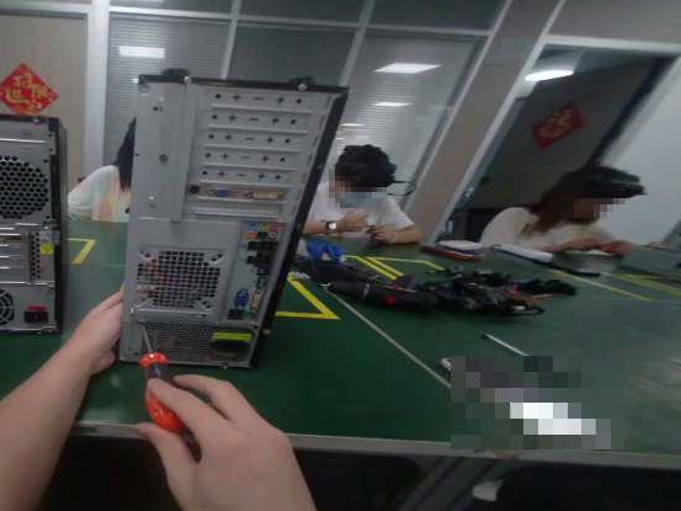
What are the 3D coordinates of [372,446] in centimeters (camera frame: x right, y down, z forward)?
(3.9, 27.4, 45.9)

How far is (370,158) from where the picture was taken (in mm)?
1617

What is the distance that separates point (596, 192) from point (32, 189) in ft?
6.573

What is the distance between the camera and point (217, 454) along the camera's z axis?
19.7 cm

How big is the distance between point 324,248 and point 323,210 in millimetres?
575

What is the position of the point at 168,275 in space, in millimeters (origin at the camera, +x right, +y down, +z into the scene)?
(-171, 24, 400)

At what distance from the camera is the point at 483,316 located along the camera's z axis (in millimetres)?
947

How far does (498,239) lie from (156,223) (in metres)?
2.000

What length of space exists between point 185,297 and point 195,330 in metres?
0.065

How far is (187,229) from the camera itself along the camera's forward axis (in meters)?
0.389

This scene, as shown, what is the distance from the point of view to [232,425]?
0.218 metres

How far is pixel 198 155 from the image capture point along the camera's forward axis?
36.4 centimetres

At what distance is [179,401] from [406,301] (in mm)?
681

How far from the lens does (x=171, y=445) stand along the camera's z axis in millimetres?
230

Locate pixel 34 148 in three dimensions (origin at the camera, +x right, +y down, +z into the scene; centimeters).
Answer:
(-30.6, -16.7, 35.2)

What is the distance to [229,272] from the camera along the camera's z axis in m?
0.427

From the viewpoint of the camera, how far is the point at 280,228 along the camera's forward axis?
431 millimetres
